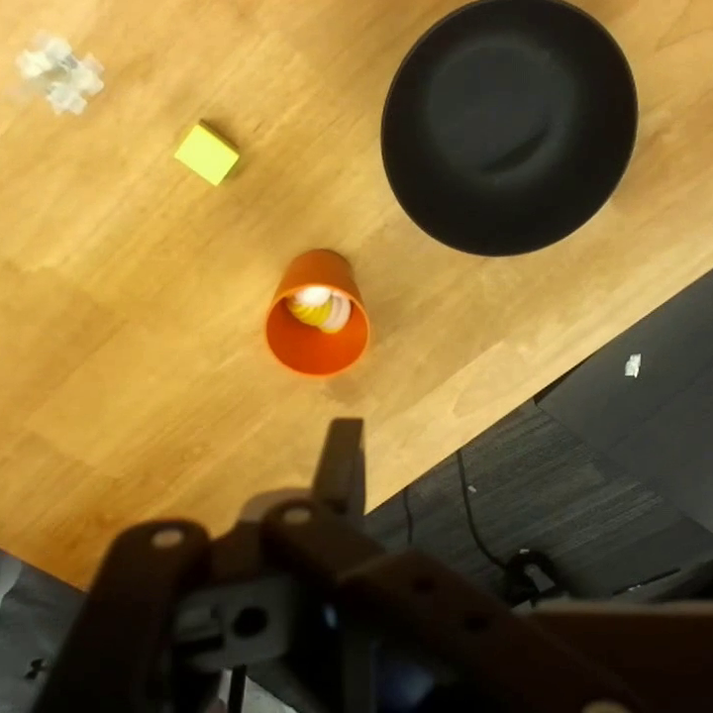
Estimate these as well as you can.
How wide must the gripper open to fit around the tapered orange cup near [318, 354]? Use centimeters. Best guess: 8.0 cm.
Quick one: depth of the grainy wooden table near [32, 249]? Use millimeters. Around 557 mm.
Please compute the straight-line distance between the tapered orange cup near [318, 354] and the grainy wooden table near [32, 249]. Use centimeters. They're about 23.3 cm apart.
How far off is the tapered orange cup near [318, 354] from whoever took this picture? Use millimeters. Depth: 560 mm.
